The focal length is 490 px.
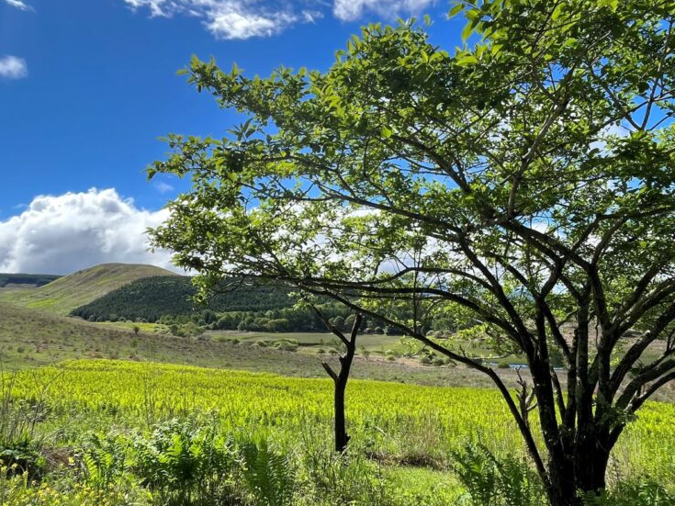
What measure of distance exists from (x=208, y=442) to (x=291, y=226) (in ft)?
10.1

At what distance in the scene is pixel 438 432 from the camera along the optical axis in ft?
38.5

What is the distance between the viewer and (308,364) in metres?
44.8

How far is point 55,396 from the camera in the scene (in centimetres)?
1606

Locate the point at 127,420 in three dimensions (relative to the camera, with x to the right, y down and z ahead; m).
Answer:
(-5.14, 4.11, 12.22)

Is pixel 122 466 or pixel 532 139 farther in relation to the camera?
pixel 122 466

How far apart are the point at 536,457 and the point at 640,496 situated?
51.9 inches

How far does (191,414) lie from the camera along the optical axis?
42.7 feet

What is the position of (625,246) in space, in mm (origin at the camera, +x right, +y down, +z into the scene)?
(2980, -66, 4866)

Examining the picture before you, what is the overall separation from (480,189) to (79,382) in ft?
70.5

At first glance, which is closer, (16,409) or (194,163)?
(194,163)

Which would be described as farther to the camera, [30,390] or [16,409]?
[30,390]

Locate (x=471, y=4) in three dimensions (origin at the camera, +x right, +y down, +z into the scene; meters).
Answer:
(0.82, -1.51, 2.95)

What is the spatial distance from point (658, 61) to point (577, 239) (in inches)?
82.2

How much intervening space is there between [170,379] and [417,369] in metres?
30.5

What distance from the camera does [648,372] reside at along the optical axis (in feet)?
18.3

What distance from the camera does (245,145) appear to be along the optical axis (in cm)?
420

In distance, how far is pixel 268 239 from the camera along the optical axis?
253 inches

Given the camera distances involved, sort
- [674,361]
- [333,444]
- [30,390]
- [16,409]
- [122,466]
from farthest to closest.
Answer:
[30,390], [333,444], [16,409], [122,466], [674,361]

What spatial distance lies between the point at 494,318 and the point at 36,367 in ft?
91.3

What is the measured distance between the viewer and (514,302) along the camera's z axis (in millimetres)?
7174

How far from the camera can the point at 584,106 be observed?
4.69 m

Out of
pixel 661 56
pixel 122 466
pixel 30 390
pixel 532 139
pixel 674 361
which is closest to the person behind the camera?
pixel 661 56
